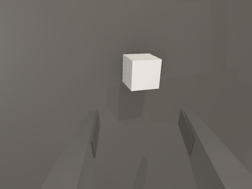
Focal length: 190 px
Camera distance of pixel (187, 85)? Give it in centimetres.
20.7 centimetres.

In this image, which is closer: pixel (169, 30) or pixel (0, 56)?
Pixel (0, 56).

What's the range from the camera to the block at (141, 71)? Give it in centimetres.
15.5 centimetres.

